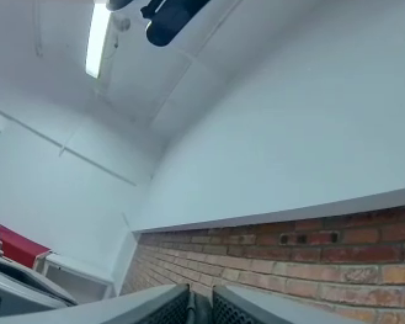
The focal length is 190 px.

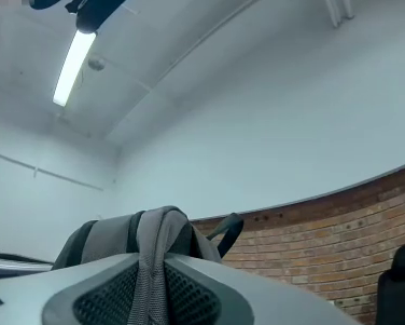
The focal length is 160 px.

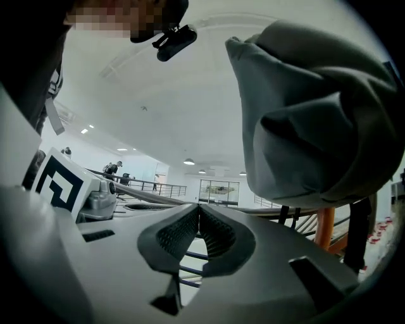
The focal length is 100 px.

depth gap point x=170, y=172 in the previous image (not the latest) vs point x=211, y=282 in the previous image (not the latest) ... 190 centimeters
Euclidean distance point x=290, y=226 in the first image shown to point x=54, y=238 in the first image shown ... 285 centimeters
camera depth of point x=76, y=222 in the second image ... 204 centimeters
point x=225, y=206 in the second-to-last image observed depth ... 138 centimeters
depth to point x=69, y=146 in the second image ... 232 centimeters
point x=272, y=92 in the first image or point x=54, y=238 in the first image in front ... point x=272, y=92 in the first image
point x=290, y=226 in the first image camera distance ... 66 centimeters
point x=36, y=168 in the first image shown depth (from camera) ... 219 centimeters
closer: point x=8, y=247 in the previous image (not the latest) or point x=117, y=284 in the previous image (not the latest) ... point x=117, y=284 in the previous image (not the latest)
